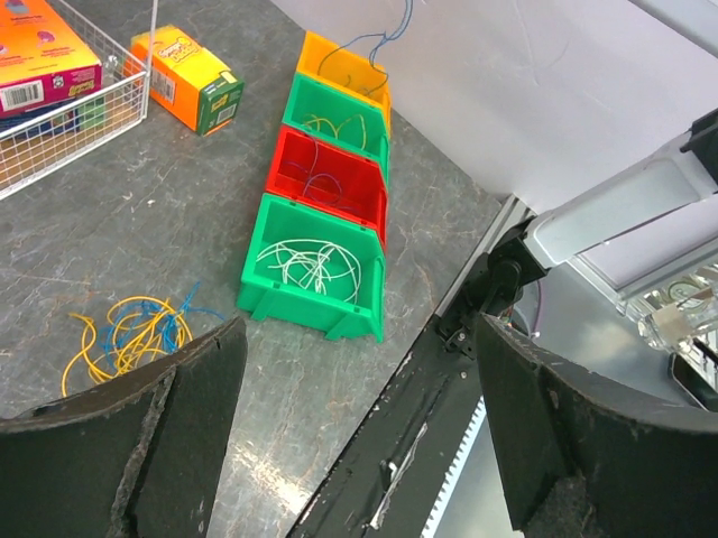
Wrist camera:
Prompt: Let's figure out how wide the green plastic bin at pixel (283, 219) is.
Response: 0.129 meters wide.

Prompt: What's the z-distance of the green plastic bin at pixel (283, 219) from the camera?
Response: Estimated at 0.512 meters.

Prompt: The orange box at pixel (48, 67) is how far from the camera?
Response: Depth: 0.402 meters.

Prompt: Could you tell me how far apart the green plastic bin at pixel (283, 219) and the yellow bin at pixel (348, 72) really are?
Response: Around 0.367 meters, point to point.

